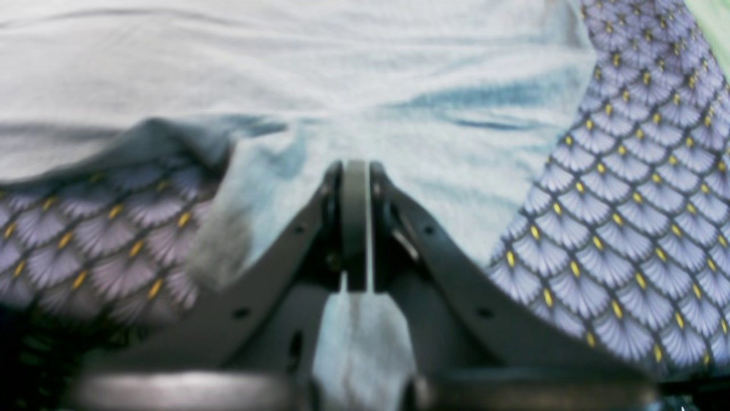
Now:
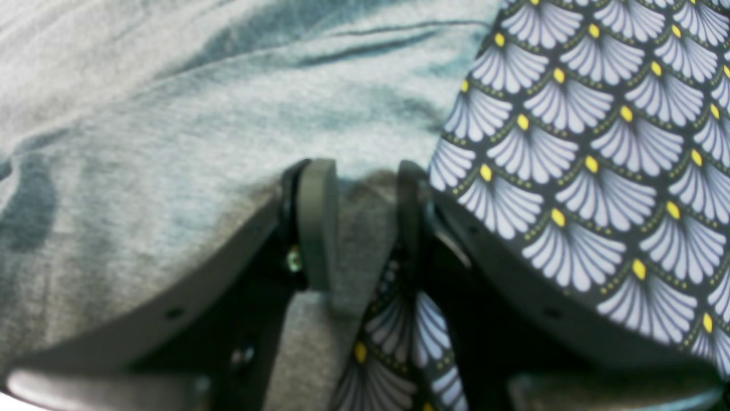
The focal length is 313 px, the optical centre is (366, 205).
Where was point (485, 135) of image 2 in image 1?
[557, 188]
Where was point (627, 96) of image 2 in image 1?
[636, 189]
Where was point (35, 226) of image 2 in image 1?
[295, 166]
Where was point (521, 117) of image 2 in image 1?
[578, 184]
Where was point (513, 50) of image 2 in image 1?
[576, 148]
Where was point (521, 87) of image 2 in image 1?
[579, 168]
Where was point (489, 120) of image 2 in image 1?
[560, 181]
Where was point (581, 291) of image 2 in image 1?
[605, 283]
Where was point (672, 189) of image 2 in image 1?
[657, 243]
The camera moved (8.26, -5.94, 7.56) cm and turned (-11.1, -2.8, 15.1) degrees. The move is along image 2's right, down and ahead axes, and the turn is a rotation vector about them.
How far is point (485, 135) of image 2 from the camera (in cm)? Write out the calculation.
Match in image 1: (557, 188)
Lens distortion: small
Corrected for the turn = (557, 188) rotated by (11.1, 2.8, -15.1) degrees = (568, 69)
Parallax in x = 568 - 485 = 83 px
Pixels from centre = 568 - 366 = 202 px
Depth = (focal length · move right - pixels from centre · move ahead) / parallax = (313 · 8.26 - 202 · 7.56) / 83 = (2585.38 - 1527.12) / 83 = 1058.26 / 83 = 12.8 cm
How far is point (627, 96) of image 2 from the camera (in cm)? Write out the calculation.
Match in image 1: (636, 189)
Lens distortion: small
Corrected for the turn = (636, 189) rotated by (11.1, 2.8, -15.1) degrees = (656, 45)
Parallax in y = 45 - 96 = -51 px
Pixels from centre = 45 - 205 = -160 px
Depth = (focal length · move down - pixels from centre · move ahead) / parallax = (313 · (-5.94) - (-160) · 7.56) / (-51) = (-1859.22 - (-1209.6)) / (-51) = -649.62 / (-51) = 12.7 cm
